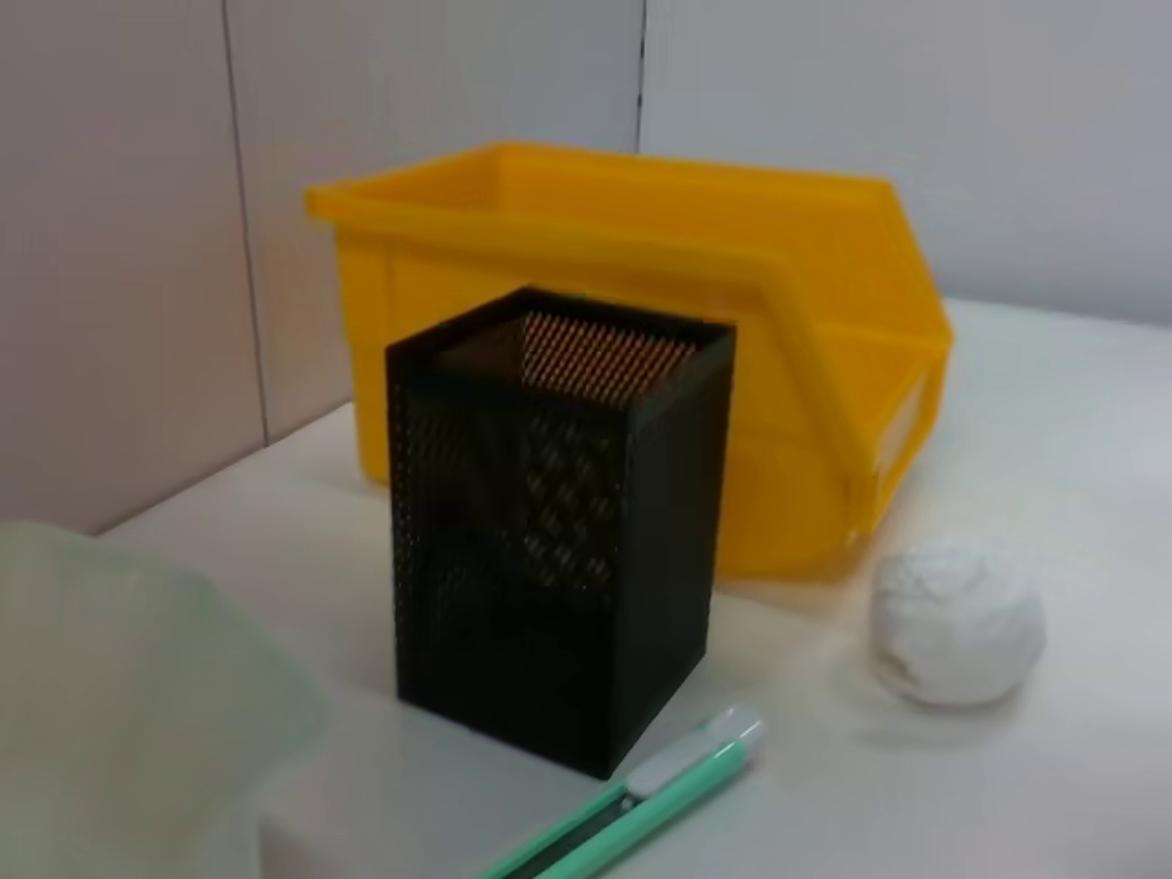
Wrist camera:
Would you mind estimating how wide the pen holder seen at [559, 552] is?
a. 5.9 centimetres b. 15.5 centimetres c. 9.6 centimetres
c
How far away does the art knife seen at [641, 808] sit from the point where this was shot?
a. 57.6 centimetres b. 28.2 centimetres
b
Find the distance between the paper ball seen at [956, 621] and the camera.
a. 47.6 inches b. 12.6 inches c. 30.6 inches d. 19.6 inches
b
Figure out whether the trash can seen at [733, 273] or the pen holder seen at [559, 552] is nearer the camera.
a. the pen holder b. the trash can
a
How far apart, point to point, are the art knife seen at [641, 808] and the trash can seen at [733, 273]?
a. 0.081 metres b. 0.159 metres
b
